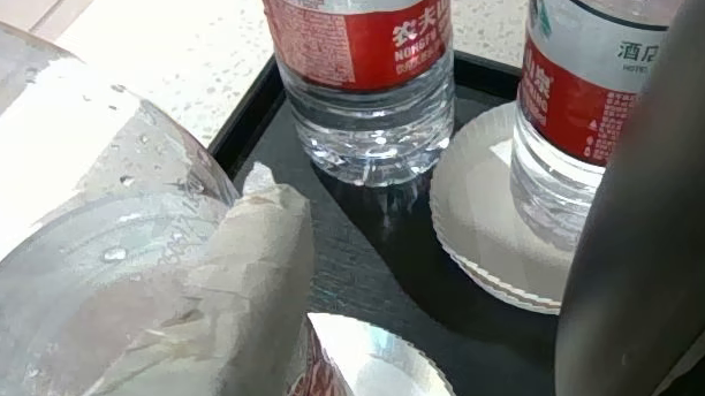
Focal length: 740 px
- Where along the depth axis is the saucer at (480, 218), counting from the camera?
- ~25.8 centimeters
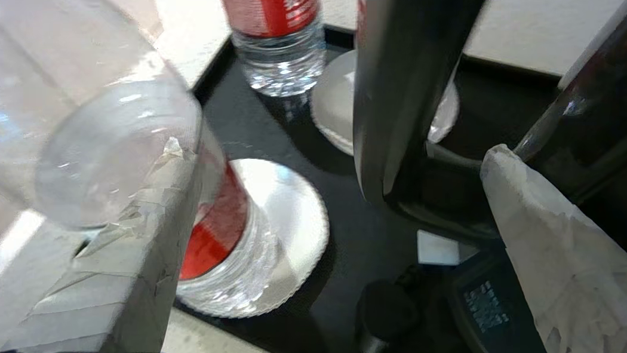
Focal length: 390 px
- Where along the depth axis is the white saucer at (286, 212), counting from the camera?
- ~22.3 centimeters
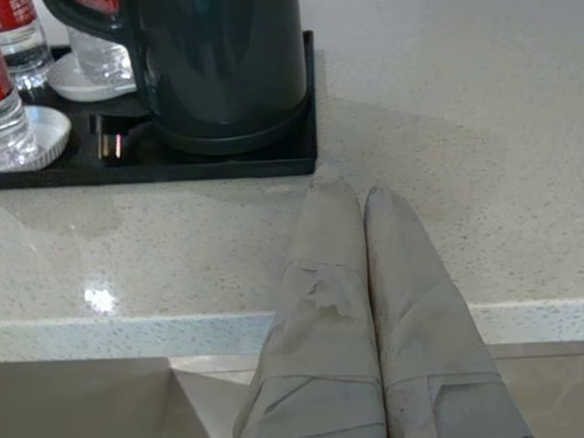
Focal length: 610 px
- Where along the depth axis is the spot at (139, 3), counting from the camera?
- ~43.5 centimeters
